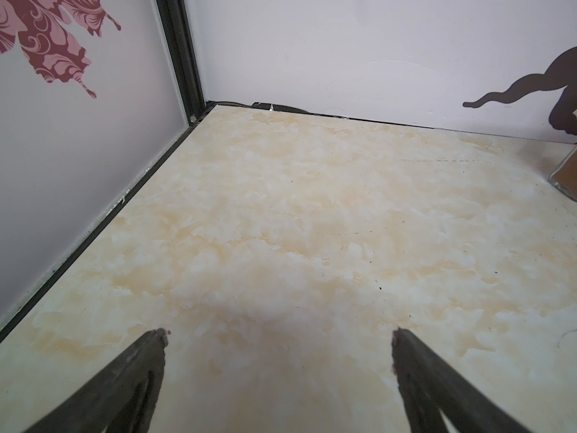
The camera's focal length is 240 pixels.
What's the camera's distance to the spot at (x=296, y=172)?
A) 0.198 metres
B) 0.299 metres
-> B) 0.299 metres
Given the spot at (x=153, y=281) and the spot at (x=236, y=109), return the one closer to the camera.
A) the spot at (x=236, y=109)
B) the spot at (x=153, y=281)
-> B) the spot at (x=153, y=281)
what's the real distance the spot at (x=391, y=103) to the spot at (x=550, y=158)
A) 0.218 metres
B) 0.107 metres
-> A) 0.218 metres
